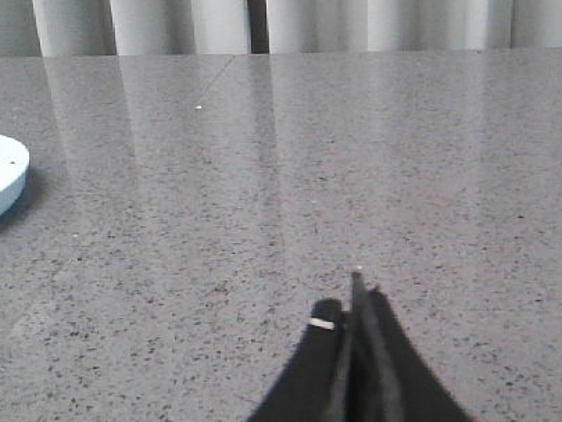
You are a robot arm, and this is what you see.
Input: Does the camera see pixel (54, 7) from a shorter distance than pixel (451, 319)? Yes or no?
Output: No
Input: What's the depth of pixel (307, 367) in this frame? In millimeters, please.
Output: 90
Input: Tell me the distance from the viewpoint to pixel (140, 4). In millimeters, please.
Output: 780
Input: How long would a straight line from pixel (211, 407) to pixel (307, 367) be? In millimeters, please.
Output: 175
Input: How far is pixel (432, 250) from me, looking through this camera? In millimeters, please.
Output: 343
Input: Taking 200 millimetres as the threshold, is pixel (211, 407) beyond it from the camera? Yes or no?
Output: Yes
